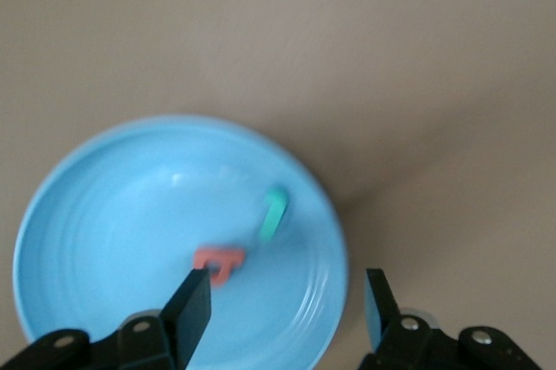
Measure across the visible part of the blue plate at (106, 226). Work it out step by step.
Real span ≈ 19.3 cm
Edge pixels: (25, 213), (348, 270)
Span in pixels = √((348 − 25)² + (270 − 213)²) = 328 px
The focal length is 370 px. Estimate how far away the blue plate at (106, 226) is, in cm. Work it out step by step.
Distance from the camera = focal length × real span ÷ span in pixels = 370 × 19.3 ÷ 328 = 21.8 cm
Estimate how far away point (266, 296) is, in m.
0.24
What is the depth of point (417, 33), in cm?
24.2
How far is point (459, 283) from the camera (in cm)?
26.3
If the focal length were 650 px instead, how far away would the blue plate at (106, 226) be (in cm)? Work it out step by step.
Distance from the camera = focal length × real span ÷ span in pixels = 650 × 19.3 ÷ 328 = 38.2 cm
